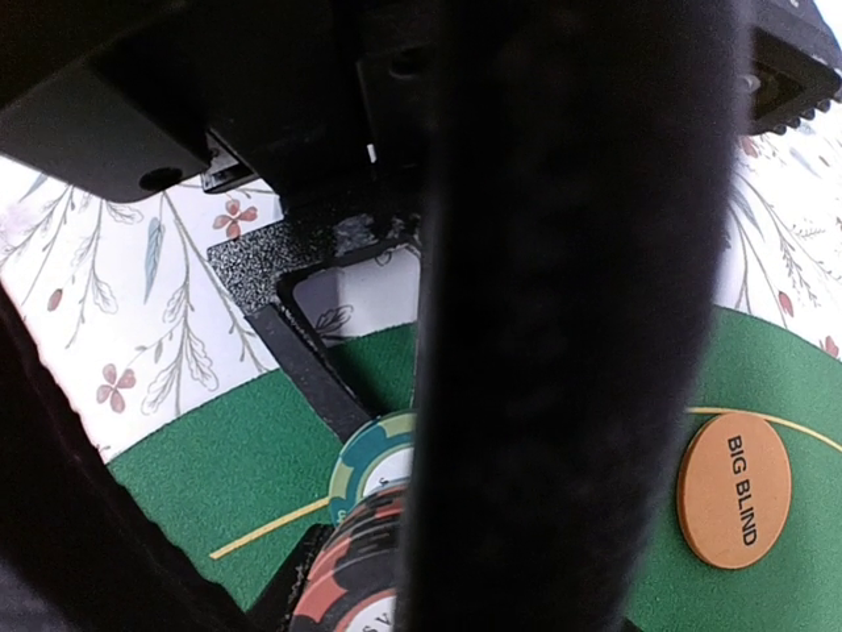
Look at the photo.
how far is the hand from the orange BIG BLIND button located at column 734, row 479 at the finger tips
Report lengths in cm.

~9.2 centimetres

